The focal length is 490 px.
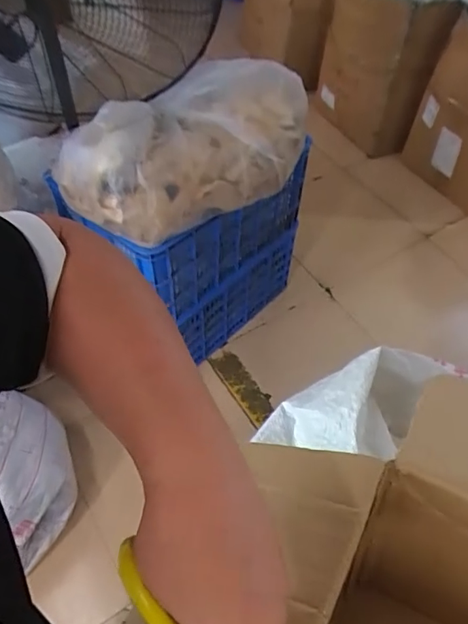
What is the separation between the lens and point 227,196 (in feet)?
3.444

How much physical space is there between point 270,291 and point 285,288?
100 mm

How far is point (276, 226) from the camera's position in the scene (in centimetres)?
141.2

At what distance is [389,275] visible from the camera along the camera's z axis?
1.769 m

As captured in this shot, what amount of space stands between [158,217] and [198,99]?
11.45 inches

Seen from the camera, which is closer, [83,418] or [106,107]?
[106,107]

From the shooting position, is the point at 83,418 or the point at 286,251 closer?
the point at 83,418

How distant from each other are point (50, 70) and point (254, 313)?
90.0 cm

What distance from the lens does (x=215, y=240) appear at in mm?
1181

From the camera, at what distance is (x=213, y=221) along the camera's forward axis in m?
1.102

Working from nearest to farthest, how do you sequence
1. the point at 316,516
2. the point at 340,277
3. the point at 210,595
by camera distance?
the point at 210,595, the point at 316,516, the point at 340,277

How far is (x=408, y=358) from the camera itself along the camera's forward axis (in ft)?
1.967

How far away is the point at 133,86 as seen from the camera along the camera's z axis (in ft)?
3.763

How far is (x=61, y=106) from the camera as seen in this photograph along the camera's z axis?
3.986 feet

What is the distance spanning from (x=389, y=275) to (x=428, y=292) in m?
0.154

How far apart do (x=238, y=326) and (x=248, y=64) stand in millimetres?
785

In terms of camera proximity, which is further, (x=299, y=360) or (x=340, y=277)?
(x=340, y=277)

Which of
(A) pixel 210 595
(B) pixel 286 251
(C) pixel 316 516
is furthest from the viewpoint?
(B) pixel 286 251

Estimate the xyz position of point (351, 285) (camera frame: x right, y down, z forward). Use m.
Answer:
(0.415, -0.094, 1.746)

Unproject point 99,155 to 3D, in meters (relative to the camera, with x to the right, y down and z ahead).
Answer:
(-0.254, -0.296, 0.934)

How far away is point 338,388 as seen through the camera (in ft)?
1.954

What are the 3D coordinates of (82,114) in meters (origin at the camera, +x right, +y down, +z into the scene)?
(-0.392, -0.508, 1.273)

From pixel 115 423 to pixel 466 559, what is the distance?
34.9cm
